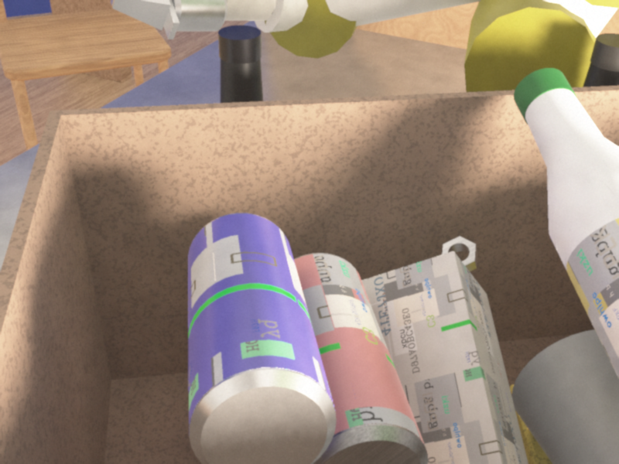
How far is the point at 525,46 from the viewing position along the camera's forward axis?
563 mm

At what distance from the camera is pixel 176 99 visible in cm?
94.3

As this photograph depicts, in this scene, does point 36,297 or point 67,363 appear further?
point 67,363

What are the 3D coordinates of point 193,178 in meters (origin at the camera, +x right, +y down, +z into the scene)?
(-0.073, -0.034, 0.444)

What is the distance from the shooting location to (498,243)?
516 mm

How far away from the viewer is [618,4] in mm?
530

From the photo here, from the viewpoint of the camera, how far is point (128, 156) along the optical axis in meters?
0.428

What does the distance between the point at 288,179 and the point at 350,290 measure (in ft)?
0.392

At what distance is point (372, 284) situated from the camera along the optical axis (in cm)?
41.1

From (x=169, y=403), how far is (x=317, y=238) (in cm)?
16.3

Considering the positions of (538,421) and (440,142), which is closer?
(538,421)

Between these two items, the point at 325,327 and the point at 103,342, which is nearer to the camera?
the point at 325,327

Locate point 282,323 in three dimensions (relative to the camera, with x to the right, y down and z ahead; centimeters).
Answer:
(-1.0, 3.5, 27.2)

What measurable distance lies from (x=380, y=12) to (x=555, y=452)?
0.476m

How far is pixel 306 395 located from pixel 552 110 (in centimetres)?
22.2

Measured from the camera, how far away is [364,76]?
102.2 cm

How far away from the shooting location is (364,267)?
50.8cm

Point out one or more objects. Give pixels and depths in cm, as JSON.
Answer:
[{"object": "can", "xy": [252, 350], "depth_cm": 25.3}]
